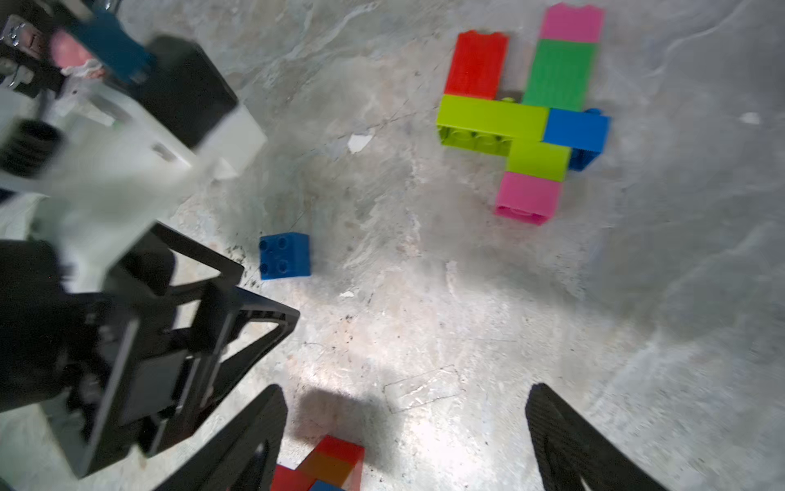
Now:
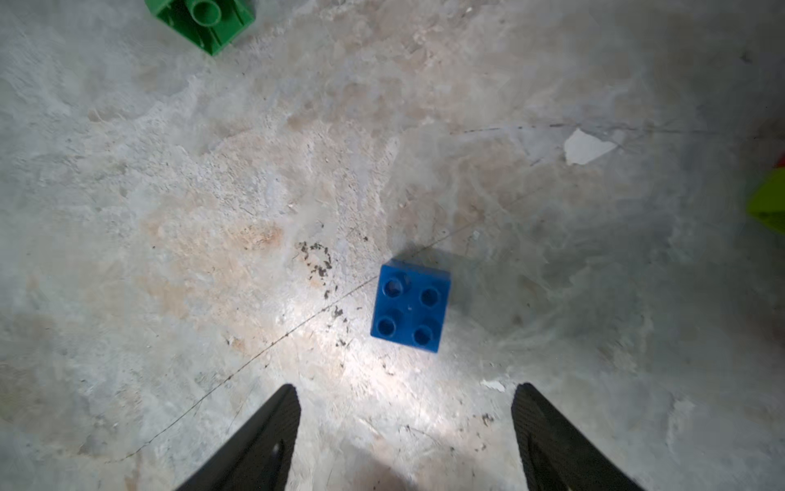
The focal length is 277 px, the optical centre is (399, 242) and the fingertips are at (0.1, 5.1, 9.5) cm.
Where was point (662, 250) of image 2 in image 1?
[411, 180]
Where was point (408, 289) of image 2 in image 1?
[272, 243]
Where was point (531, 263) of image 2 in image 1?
[348, 213]
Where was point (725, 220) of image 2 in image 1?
[436, 153]
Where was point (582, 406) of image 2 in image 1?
[398, 288]
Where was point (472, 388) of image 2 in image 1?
[336, 301]
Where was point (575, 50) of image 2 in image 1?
[340, 98]
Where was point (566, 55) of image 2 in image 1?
[337, 102]
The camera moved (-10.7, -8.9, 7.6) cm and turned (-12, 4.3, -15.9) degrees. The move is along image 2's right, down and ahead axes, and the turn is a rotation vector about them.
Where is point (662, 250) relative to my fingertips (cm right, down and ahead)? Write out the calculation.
In image 1: (411, 180)
Lens distortion: small
Without the rotation = (411, 180) rotated by (12, -4.3, 15.9) degrees = (417, 119)
Shift in x = 417 - 662 = -245 px
Pixels from centre = 417 - 399 = 18 px
Depth = (focal length × move right - pixels from centre × move ahead) / shift = (277 × (-10.7) - 18 × 7.6) / (-245) = (-2963.9 - 136.8) / (-245) = -3100.7 / (-245) = 12.7 cm
Right of the camera = (x - centre x) × depth / focal length = (662 - 399) × 12.7 / 277 = 12.1 cm
Down from the camera = (y - centre y) × depth / focal length = (250 - 242) × 12.7 / 277 = 0.4 cm
Offset = (right, down, depth) - fingertips = (12.1, 0.4, 12.7) - (0.1, 5.1, 9.5) = (12.0, -4.7, 3.2) cm
Is that point where the fingertips would close? no
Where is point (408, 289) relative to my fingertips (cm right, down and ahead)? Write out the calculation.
In image 1: (272, 243)
Lens distortion: small
Without the rotation = (272, 243) rotated by (12, -4.3, 15.9) degrees = (254, 143)
Shift in x = 254 - 408 = -154 px
Pixels from centre = 254 - 399 = -145 px
Depth = (focal length × move right - pixels from centre × move ahead) / shift = (277 × (-10.7) - (-145) × 7.6) / (-154) = (-2963.9 - (-1102)) / (-154) = -1861.9 / (-154) = 12.1 cm
Right of the camera ≈ 0.4 cm
Down from the camera ≈ 1.9 cm
Offset = (right, down, depth) - fingertips = (0.4, 1.9, 12.1) - (0.1, 5.1, 9.5) = (0.3, -3.2, 2.6) cm
Is that point where the fingertips would close? no
